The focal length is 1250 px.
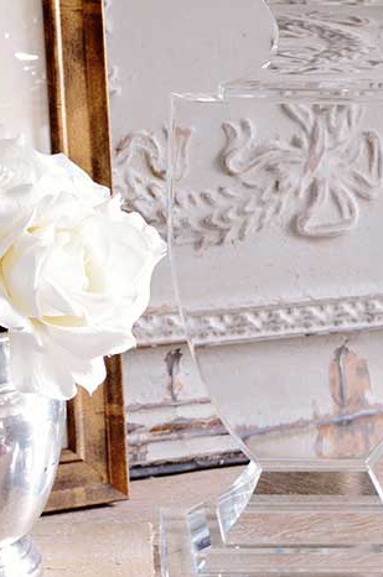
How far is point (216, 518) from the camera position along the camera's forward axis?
876mm

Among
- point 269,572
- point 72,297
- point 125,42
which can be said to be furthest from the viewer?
point 125,42

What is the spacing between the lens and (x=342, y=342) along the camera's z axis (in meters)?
0.89

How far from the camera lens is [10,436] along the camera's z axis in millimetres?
697

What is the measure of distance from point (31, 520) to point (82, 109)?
34 centimetres

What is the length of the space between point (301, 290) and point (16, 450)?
0.33 metres

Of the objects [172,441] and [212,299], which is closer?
[212,299]

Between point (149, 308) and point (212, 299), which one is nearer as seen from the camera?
point (212, 299)

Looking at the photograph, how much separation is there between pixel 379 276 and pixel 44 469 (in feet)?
0.94

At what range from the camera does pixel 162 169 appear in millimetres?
1053

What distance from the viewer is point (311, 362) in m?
0.85

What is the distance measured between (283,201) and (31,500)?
250mm

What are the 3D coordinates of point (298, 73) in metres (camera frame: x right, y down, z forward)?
(0.07, -0.14, 0.81)

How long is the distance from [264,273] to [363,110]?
16 cm

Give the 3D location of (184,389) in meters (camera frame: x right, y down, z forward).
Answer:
(-0.01, 0.09, 1.08)

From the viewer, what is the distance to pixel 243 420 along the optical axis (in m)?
0.85

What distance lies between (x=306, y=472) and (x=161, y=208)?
0.99ft

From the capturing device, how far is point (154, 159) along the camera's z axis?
1049 mm

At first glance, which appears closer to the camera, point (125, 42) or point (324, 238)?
point (324, 238)

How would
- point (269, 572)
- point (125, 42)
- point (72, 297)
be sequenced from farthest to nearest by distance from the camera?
point (125, 42), point (269, 572), point (72, 297)

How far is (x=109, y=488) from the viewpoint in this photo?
3.19 ft

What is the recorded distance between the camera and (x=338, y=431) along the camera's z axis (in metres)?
0.84

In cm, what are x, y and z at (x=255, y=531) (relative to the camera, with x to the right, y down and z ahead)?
(4, 16, 84)
